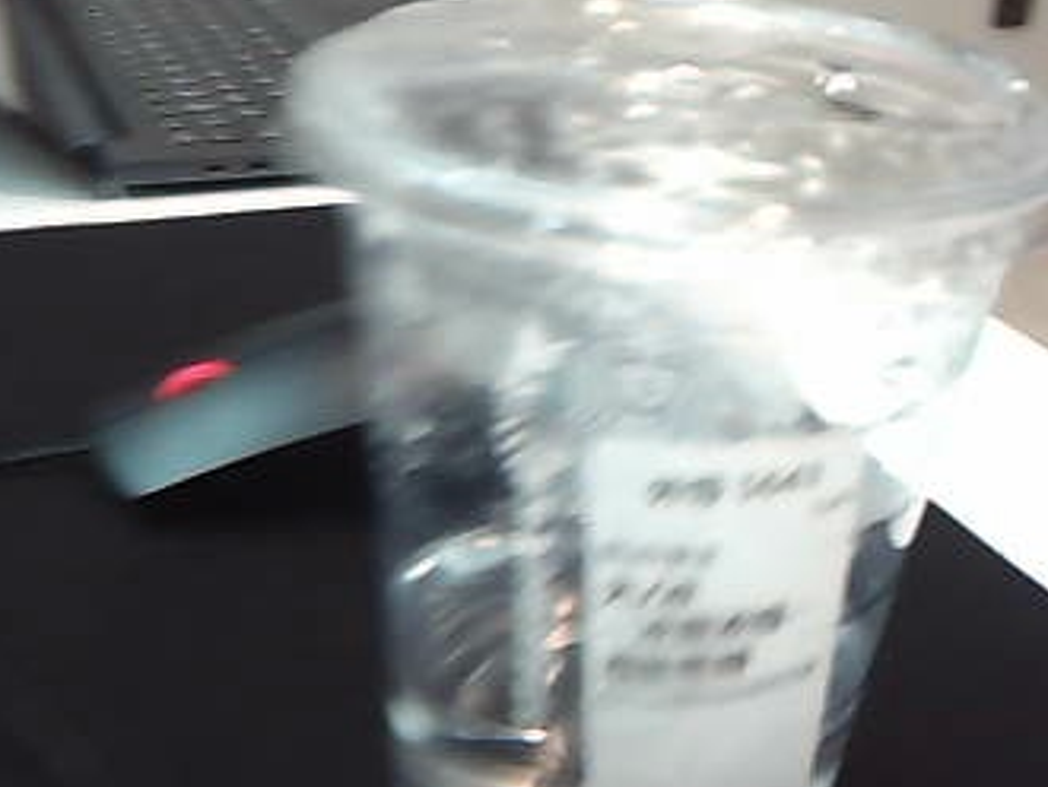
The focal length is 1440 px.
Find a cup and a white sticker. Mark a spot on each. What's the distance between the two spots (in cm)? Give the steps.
Cup: at (687, 242), depth ≈ 14.2 cm
White sticker: at (716, 544), depth ≈ 16.5 cm
Difference across the image ≈ 3.4 cm
Depth difference = 16.5 - 14.2 = 2.3 cm
Total distance = √(difference across the image² + depth difference²) = √(3.4² + 2.3²) = 4.1 cm
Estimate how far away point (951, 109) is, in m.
0.171
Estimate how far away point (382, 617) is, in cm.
27.8
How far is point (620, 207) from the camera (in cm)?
14.5
